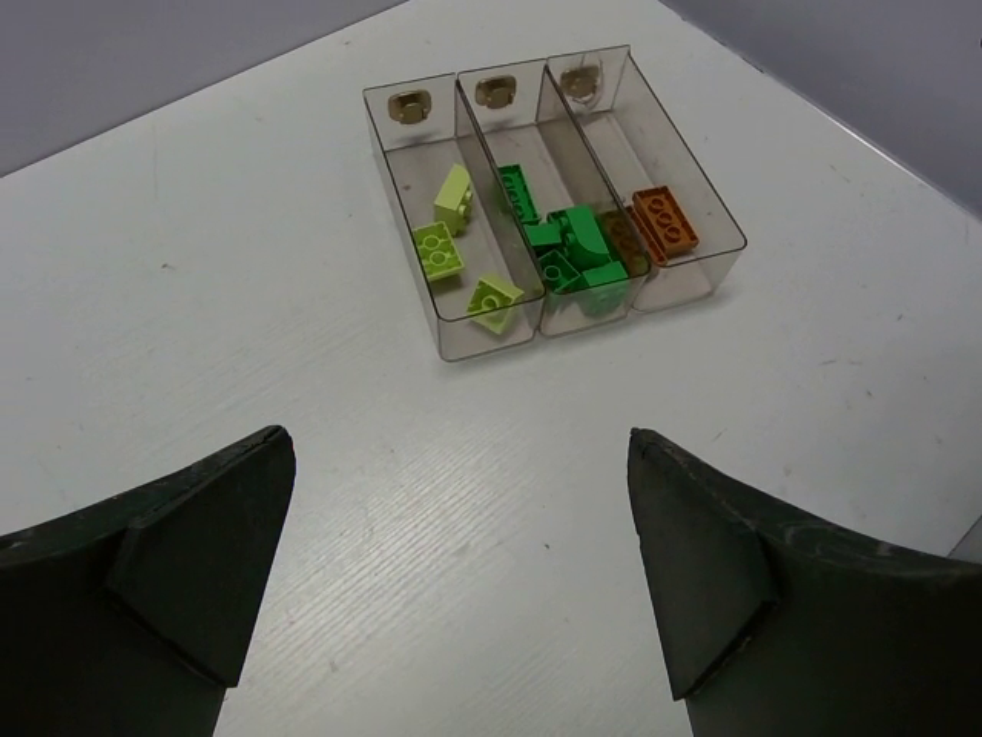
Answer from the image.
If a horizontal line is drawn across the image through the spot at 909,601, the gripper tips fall above it.
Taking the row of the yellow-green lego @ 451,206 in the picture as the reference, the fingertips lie below it.
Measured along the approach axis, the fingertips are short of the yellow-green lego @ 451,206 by 321 mm.
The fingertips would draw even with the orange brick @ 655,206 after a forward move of 354 mm.
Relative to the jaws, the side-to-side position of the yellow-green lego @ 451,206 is 19 mm to the left.
